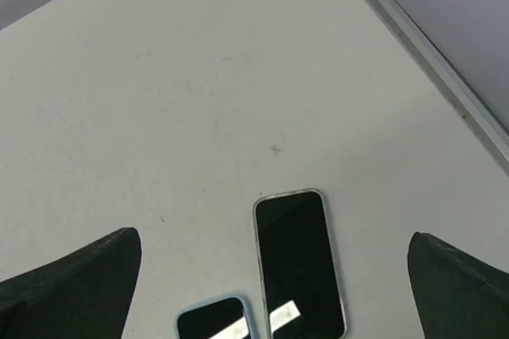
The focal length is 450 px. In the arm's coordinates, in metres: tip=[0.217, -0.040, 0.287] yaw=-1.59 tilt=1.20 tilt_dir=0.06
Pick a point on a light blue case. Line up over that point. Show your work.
Light blue case: pixel (241, 297)
Going straight down, the gripper lands at: (337, 299)
Gap right in the picture ~ -0.094 m
Gap up in the picture ~ 0.003 m
Picture right, in the arm's axes = (cos(yaw), sin(yaw)) = (cos(-1.59), sin(-1.59)) = (-0.019, -1.000)
Picture up, in the arm's axes = (-sin(yaw), cos(yaw)) = (1.000, -0.019)
Move = gap right * picture right + gap up * picture up = -0.094 * (-0.019, -1.000) + 0.003 * (1.000, -0.019) = (0.005, 0.094) m
Target = tip + move = (0.217, -0.040) + (0.005, 0.094) = (0.222, 0.054) m
Length of the move = sqrt(0.005**2 + 0.094**2) = 0.094 m
Already lined up (within 0.02 m)? 0.094 >= 0.02, so no
